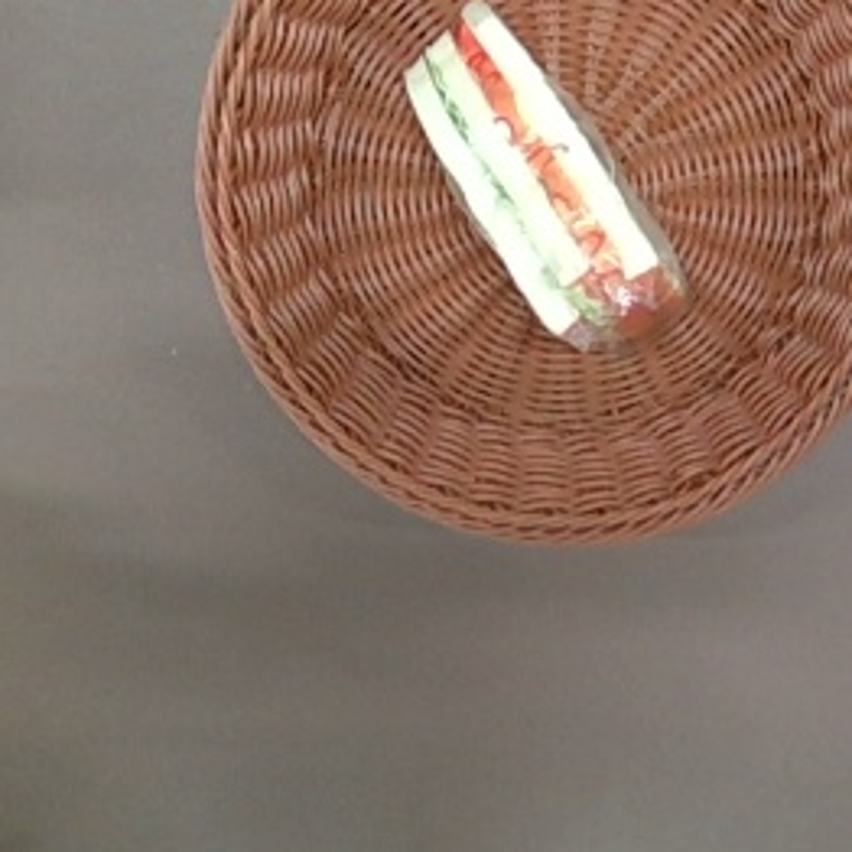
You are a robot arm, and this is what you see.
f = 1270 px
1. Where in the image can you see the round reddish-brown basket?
(304, 378)
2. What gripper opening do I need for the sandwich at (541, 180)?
53 millimeters
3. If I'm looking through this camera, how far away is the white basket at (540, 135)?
I'd need a view that shows the white basket, and this one doesn't.
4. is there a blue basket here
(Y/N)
N
